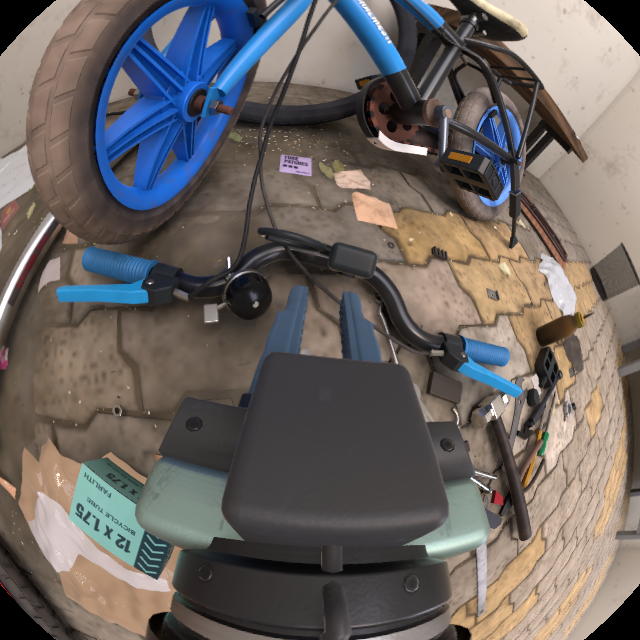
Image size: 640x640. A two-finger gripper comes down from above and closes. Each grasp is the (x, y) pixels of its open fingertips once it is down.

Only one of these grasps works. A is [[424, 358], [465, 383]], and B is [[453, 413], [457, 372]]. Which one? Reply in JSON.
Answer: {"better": "B", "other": "slips"}

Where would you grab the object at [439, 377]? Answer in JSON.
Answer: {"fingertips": [[439, 408], [445, 369]]}

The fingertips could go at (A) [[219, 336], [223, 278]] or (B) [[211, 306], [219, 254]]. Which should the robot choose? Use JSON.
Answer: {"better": "A", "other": "finger_hits_object"}

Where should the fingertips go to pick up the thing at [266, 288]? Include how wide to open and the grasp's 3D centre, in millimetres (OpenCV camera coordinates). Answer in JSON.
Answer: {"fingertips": [[196, 298], [280, 306]], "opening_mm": 81, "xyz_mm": [-77, -16, 225]}

